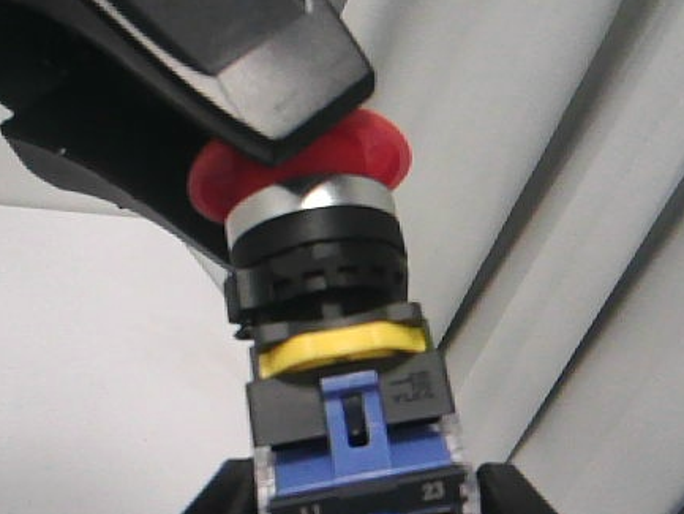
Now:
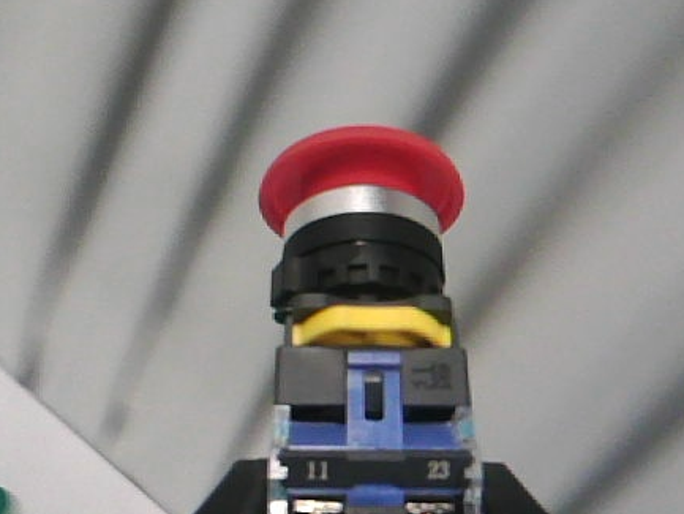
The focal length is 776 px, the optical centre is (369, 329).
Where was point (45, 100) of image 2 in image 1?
[466, 232]
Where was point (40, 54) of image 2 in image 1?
[470, 191]
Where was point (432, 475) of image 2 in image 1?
moved
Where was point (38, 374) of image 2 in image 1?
hidden
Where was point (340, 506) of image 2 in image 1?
moved
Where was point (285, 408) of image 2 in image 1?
moved
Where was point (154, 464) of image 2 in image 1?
out of view
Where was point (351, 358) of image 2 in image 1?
moved
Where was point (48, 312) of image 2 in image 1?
hidden
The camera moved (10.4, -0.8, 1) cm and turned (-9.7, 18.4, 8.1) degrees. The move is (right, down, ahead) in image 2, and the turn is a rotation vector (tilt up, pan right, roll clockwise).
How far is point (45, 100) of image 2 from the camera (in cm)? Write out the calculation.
Same point in image 1: (466, 232)
Lens distortion: small
Corrected for the turn = (466, 232) rotated by (9.7, -18.4, -8.1) degrees = (188, 96)
Disparity in x = 188 - 45 = 143 px
Pixels from centre = 188 - 369 = -181 px
Depth = (focal length × move right - pixels from centre × move ahead) / disparity = (776 × 10.4 - (-181) × 1) / 143 = (8070.4 - (-181)) / 143 = 8251.4 / 143 = 57.7 cm
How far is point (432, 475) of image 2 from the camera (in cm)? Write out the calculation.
Same point in image 1: it moved, so can't triangulate
Depth ≈ 10.5 cm
